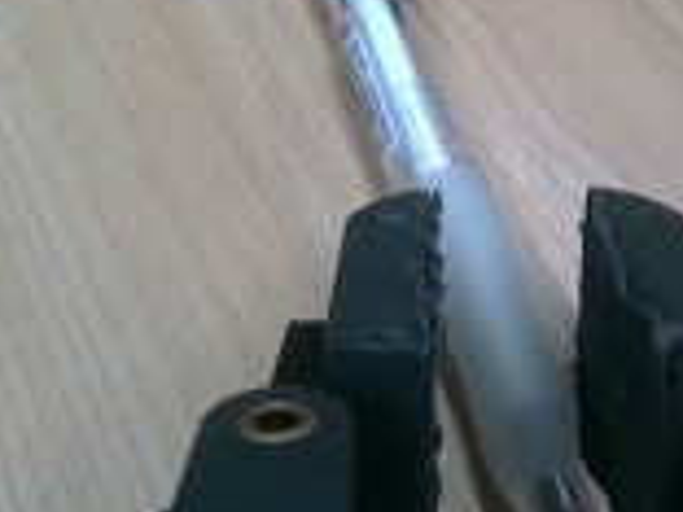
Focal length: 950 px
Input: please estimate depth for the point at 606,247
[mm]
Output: 83 mm
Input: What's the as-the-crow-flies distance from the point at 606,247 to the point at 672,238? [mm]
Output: 6 mm
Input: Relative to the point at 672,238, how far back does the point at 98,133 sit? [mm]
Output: 56 mm
